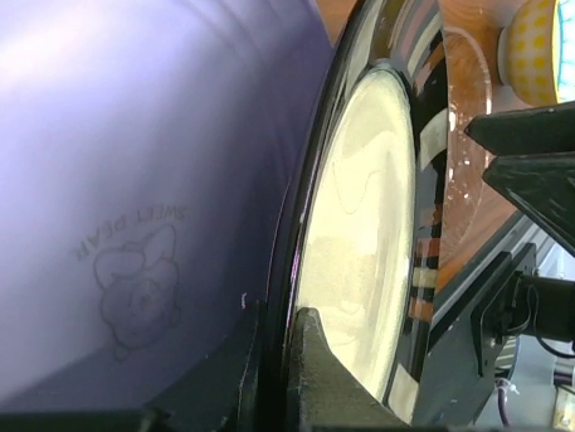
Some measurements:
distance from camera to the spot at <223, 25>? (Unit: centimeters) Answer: 14.4 cm
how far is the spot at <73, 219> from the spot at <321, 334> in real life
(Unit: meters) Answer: 0.064 m
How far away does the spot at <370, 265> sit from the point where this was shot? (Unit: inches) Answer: 8.1 in
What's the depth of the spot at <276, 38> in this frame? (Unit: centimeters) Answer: 15.8 cm
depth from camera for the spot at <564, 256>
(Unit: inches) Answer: 28.0 in
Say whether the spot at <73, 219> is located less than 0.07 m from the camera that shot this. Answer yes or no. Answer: no
